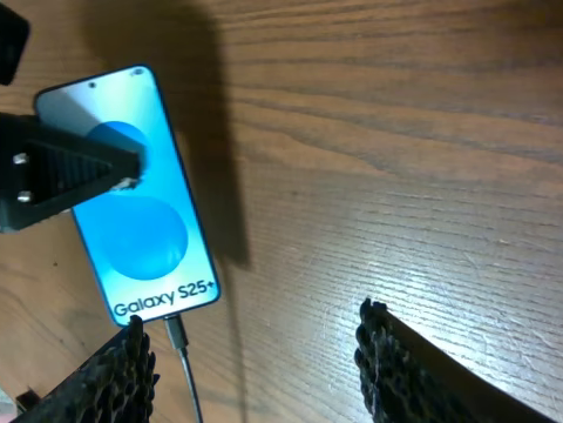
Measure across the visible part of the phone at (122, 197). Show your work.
True size ≈ 7.1 cm
Opposite edges: (74, 214), (185, 177)
Apparent size = sqrt((185 - 74)^2 + (214 - 177)^2) = 117 px
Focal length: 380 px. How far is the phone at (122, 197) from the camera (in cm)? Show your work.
Depth = focal length * true size / apparent size = 380 * 7.1 / 117 = 23.1 cm
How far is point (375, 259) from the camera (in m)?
0.212
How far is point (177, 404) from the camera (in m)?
0.347
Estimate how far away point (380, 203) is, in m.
0.205
